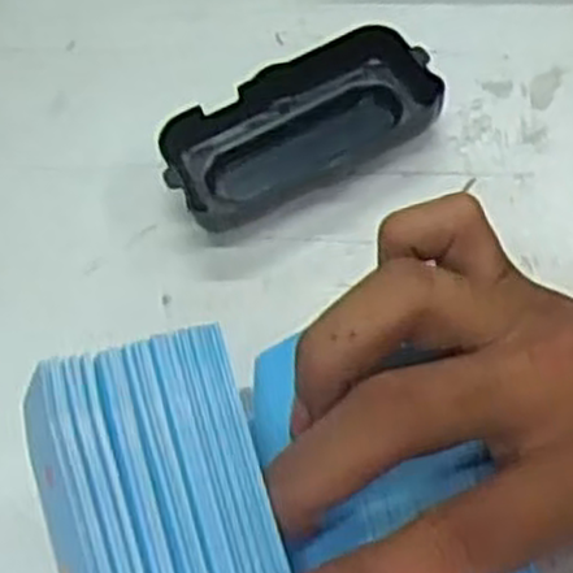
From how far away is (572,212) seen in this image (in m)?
0.380

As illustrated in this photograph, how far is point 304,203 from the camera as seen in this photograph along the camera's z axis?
396 millimetres

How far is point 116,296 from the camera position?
1.270ft

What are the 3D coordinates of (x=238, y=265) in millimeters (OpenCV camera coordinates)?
(-18, -8, 389)

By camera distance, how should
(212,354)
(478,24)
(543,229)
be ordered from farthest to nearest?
(478,24)
(543,229)
(212,354)

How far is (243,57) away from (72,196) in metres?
0.096

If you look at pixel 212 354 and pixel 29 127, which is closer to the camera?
pixel 212 354

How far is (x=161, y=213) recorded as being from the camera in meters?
0.408

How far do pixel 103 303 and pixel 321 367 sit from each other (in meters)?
0.170

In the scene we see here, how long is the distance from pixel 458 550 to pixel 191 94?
0.269 metres

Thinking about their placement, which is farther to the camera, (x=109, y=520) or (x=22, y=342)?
(x=22, y=342)

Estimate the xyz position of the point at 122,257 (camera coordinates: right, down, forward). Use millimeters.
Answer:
(-63, -12, 398)

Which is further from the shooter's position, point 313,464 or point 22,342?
point 22,342

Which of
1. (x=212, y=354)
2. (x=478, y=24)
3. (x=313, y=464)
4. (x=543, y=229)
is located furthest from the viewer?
(x=478, y=24)

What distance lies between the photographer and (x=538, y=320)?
0.243 metres

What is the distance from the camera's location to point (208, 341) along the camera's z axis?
25.0 centimetres

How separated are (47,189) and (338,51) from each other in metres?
0.134

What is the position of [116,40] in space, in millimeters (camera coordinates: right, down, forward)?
(-77, -111, 454)

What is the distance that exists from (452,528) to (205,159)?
0.725 ft

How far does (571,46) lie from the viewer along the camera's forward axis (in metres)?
0.420

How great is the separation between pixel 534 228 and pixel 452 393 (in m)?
0.170

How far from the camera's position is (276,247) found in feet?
1.276

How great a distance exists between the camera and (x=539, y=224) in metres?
0.378
